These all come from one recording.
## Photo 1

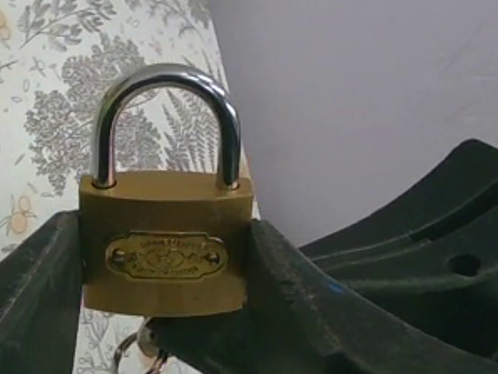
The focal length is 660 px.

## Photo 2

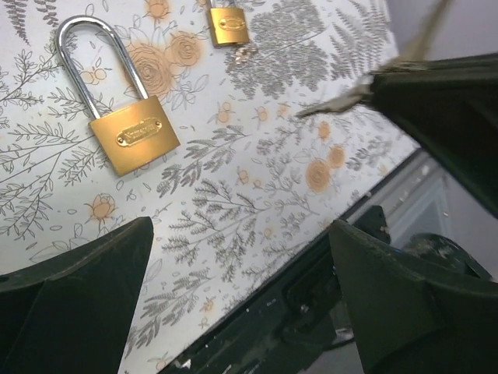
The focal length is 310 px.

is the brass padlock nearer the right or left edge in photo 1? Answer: left
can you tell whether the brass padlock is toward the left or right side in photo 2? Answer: left
